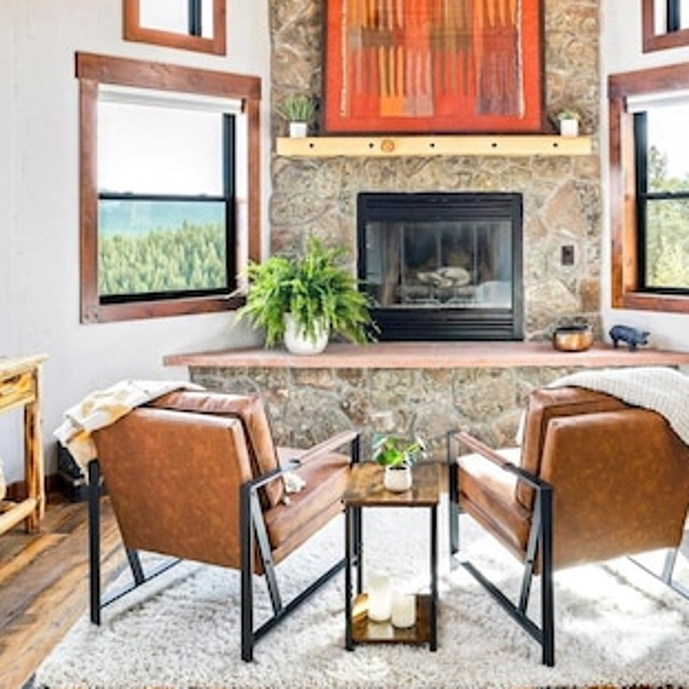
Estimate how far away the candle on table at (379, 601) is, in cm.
256.8
